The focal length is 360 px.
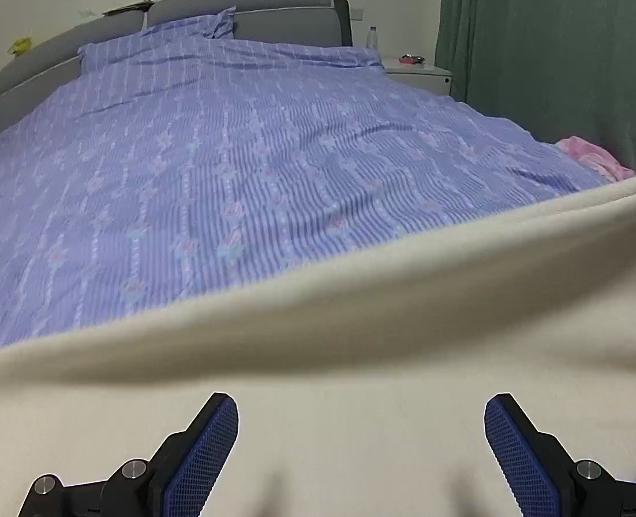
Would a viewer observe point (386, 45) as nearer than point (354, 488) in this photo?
No

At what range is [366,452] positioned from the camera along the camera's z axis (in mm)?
156

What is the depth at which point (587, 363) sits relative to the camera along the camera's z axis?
0.169 meters

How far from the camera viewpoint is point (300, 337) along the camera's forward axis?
18.7cm

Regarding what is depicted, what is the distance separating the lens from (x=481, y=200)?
1.167ft

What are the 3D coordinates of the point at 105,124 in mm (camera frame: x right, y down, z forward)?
(-486, -314, 657)

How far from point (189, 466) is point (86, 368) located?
0.167m

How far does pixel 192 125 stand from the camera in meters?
0.546

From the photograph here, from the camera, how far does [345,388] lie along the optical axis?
183mm

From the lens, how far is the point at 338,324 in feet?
0.601

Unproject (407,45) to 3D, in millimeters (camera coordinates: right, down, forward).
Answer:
(486, -1305, 1809)

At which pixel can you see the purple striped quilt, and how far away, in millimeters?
(227,180), 387 millimeters

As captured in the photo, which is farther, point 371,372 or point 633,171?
point 633,171

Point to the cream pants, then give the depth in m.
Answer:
(365, 348), 0.188 m

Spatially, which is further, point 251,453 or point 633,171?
point 633,171

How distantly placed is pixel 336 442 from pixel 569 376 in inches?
5.90

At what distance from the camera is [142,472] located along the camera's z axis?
66 millimetres

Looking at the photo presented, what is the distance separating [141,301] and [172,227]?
0.096 meters

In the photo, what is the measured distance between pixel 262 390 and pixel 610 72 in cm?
138.9
